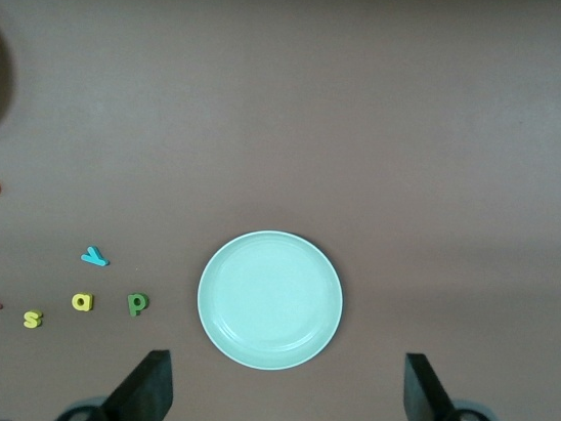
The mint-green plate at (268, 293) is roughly 20 cm across.
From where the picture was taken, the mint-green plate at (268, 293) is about 56 cm away.
